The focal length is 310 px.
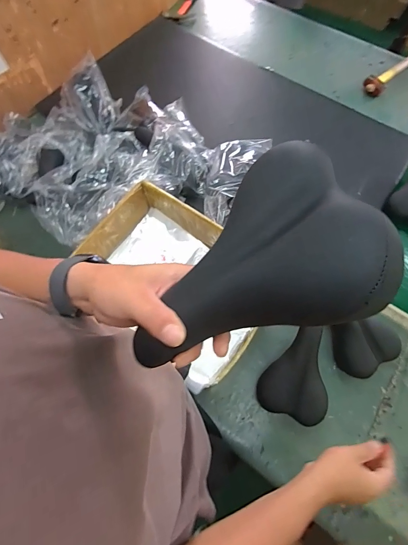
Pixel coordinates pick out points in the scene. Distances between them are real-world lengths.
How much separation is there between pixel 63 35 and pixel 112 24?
0.720ft

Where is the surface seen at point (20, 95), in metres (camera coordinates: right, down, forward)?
(-0.612, -0.601, 1.028)

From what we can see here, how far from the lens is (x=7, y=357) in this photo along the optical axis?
0.238m

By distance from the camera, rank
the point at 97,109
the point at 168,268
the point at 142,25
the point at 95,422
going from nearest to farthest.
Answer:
the point at 95,422, the point at 168,268, the point at 97,109, the point at 142,25

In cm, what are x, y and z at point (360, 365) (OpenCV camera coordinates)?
(39.4, 22.6, 76.5)

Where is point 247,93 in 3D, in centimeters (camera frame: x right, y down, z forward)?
(17.8, -73.1, 116.7)

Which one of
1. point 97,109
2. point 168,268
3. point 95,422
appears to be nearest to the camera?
point 95,422

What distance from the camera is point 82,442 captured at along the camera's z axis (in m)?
0.249

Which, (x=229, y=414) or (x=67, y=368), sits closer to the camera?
(x=67, y=368)

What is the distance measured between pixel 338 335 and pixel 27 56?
49.89 inches

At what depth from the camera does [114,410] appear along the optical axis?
0.303 meters

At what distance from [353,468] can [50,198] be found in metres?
0.906

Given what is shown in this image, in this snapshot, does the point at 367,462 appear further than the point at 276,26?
No

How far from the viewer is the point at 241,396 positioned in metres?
0.779

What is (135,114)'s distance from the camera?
997 millimetres

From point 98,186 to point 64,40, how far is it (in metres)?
0.586

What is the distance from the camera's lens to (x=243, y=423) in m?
0.762

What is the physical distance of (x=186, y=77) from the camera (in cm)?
118.9

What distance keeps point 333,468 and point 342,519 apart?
1.134 feet

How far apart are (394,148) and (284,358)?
2.713 ft

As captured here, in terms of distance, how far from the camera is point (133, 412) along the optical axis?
32.5 cm

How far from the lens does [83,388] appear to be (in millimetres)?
287

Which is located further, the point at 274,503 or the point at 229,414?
the point at 229,414
